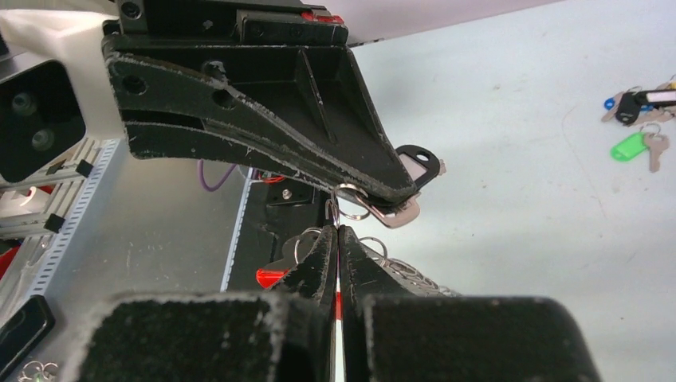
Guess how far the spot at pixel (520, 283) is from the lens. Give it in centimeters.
36 cm.
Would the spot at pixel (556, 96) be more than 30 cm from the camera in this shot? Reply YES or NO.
YES.
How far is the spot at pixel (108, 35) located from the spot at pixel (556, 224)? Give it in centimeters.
~42 cm
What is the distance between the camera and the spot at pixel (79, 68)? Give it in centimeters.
It's roughly 14 cm from the lens.
